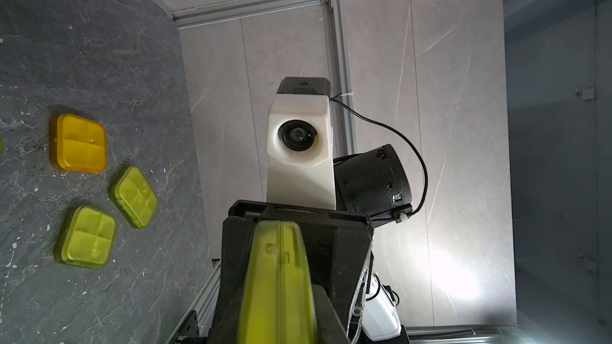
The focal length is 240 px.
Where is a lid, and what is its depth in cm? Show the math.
Position in the image: (134, 195)
Endpoints: (120, 177), (151, 217)
Apparent size = √((151 − 120)² + (217 − 177)²) = 51 px
Physical size ≈ 9.2 cm
Distance = focal length × physical size ÷ apparent size = 240 × 9.2 ÷ 51 = 43.3 cm
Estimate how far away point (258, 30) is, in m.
0.747
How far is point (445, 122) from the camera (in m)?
0.723
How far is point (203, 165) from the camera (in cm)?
80.7
